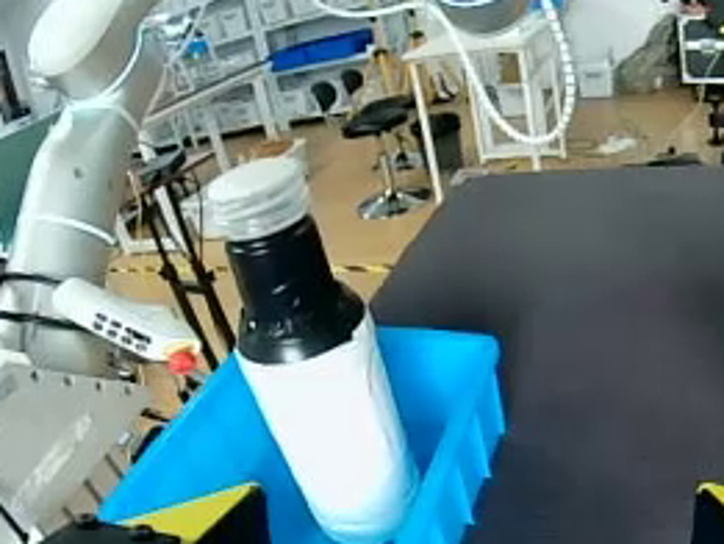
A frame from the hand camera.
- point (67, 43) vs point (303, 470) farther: point (67, 43)
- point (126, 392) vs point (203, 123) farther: point (203, 123)
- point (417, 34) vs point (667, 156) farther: point (417, 34)
